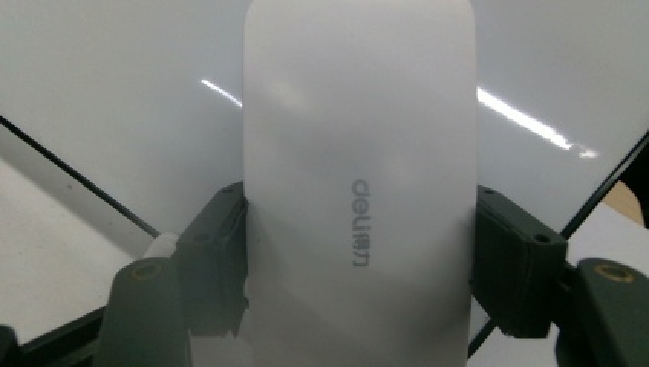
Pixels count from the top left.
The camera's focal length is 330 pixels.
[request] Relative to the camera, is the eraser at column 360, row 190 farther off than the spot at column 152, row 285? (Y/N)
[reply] Y
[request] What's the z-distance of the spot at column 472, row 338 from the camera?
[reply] 0.098 metres
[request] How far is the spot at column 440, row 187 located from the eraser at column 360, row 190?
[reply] 0.020 metres
